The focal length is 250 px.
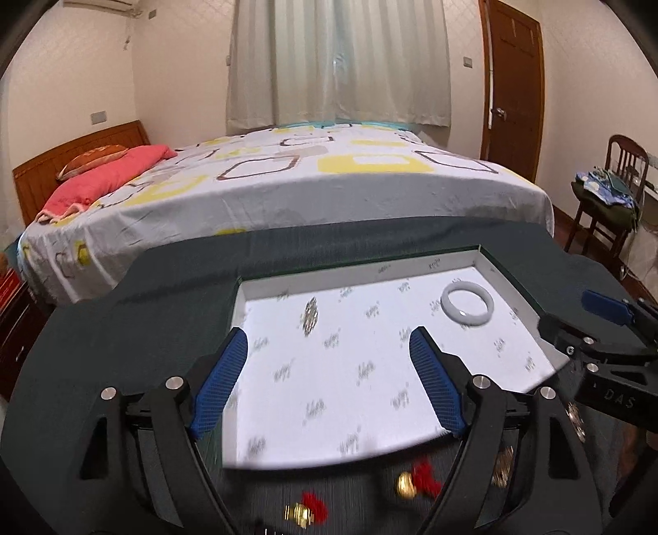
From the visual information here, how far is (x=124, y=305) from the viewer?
0.293m

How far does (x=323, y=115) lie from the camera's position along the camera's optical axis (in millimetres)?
1534

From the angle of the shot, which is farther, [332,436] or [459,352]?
[459,352]

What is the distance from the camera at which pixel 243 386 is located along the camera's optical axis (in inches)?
7.98

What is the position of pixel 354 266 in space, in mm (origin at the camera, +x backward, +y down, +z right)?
(-299, 1, 29)

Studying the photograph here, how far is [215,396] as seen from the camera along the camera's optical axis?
0.247ft

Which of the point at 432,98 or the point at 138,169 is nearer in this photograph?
the point at 138,169

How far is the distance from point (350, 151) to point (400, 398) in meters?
0.683

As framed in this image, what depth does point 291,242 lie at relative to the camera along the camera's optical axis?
43.1 centimetres

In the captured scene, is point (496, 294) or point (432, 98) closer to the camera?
point (496, 294)

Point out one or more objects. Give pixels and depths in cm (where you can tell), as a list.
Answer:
- brown door [514, 82]
- dark worktop [123, 329]: 25.4 cm
- pink blanket [103, 177]
- wooden chair [618, 214]
- bed [288, 181]: 48.2 cm

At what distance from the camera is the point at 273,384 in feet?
0.675

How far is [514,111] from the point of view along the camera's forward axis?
4.811ft

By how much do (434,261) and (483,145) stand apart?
2112mm

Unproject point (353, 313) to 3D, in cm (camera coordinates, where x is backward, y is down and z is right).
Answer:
(-27.4, 5.2, 2.6)

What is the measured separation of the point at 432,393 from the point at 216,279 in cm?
33.9

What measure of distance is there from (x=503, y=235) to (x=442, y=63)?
174.9 centimetres

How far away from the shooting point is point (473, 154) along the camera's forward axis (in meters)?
1.792
